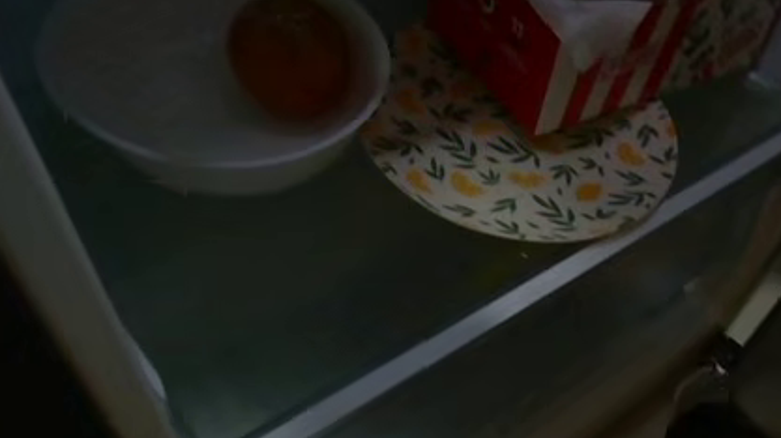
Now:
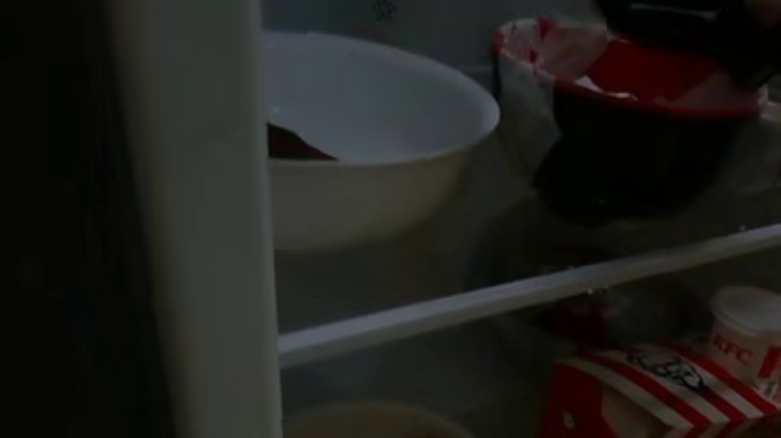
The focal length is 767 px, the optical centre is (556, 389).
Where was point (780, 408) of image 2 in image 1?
out of view
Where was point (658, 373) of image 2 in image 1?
out of view
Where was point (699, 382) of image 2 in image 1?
out of view
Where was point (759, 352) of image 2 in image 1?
out of view
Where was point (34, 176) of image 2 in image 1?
out of view
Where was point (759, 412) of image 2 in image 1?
out of view
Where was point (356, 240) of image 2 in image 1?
out of view
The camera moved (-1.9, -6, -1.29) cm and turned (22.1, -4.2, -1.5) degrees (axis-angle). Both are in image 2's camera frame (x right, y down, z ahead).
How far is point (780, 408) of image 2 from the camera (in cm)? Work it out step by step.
Same point in image 1: out of view, so can't triangulate
Estimated depth ~ 38.7 cm
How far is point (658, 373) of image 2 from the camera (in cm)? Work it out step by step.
Same point in image 1: out of view, so can't triangulate
Estimated depth ~ 38.4 cm
